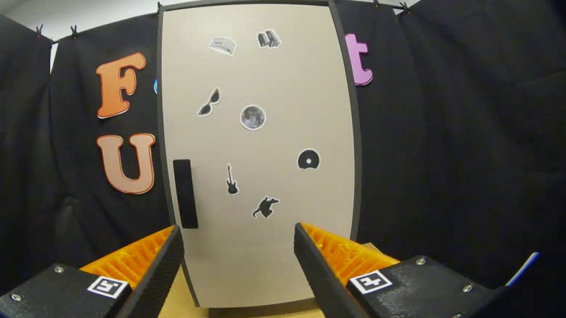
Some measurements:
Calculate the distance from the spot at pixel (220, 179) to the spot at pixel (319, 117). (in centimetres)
23.6 cm
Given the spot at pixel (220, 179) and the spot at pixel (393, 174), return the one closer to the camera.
The spot at pixel (220, 179)
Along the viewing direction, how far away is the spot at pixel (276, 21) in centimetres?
40.8 cm
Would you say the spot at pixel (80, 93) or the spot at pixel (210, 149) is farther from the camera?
The spot at pixel (80, 93)
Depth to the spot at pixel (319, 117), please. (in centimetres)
45.4 cm
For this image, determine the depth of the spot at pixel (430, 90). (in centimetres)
84.3 cm
